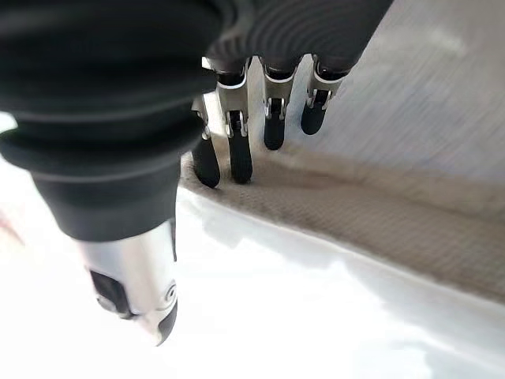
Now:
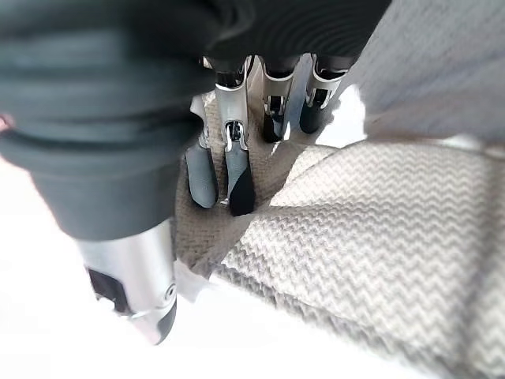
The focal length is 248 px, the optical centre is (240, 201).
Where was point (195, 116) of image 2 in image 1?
on the gripper
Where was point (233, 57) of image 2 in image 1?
on the gripper
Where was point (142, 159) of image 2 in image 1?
on the gripper
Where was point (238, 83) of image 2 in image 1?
on the gripper
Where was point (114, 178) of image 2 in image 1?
on the gripper
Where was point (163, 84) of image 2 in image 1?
on the gripper
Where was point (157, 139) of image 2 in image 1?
on the gripper
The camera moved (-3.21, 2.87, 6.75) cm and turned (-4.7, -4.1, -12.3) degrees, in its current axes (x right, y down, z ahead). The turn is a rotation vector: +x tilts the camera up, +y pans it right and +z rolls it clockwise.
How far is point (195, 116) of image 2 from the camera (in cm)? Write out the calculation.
Match in image 1: it moves with the camera, so can't triangulate
Depth ≈ 6.0 cm
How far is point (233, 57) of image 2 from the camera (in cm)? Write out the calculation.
Match in image 1: it moves with the camera, so can't triangulate
Depth ≈ 6.9 cm
